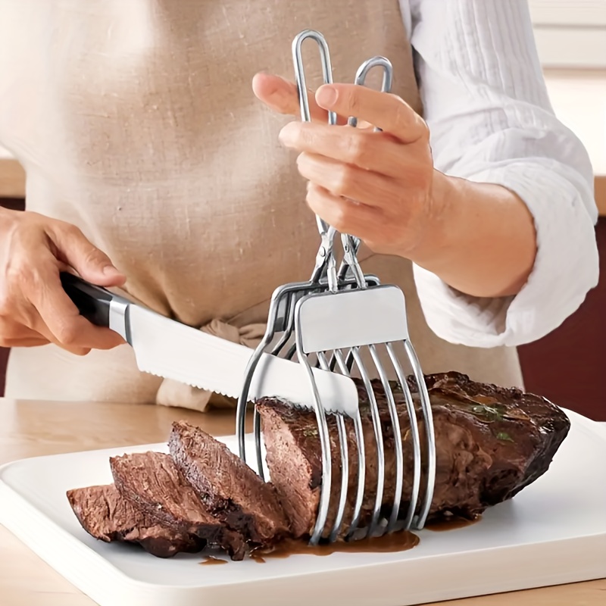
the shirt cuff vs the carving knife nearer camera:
The carving knife
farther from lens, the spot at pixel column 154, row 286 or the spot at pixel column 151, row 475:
The spot at pixel column 154, row 286
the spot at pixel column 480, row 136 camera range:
43.5 inches
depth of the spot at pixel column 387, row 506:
34.2 inches
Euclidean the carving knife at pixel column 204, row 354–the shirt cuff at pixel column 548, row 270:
10.6 inches
